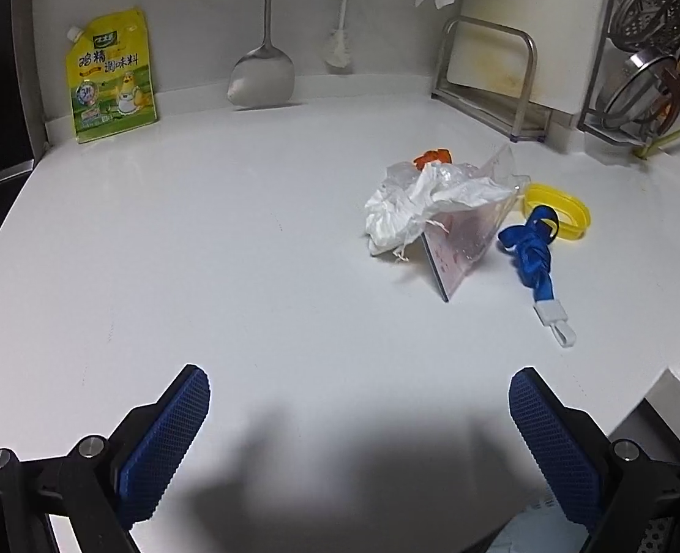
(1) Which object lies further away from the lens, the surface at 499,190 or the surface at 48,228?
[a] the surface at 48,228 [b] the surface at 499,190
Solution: [a]
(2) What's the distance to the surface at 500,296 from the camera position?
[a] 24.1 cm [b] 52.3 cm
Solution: [a]
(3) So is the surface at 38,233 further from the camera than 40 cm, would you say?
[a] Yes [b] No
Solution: [b]
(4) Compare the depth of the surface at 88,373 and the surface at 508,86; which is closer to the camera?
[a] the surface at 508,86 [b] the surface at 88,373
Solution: [b]
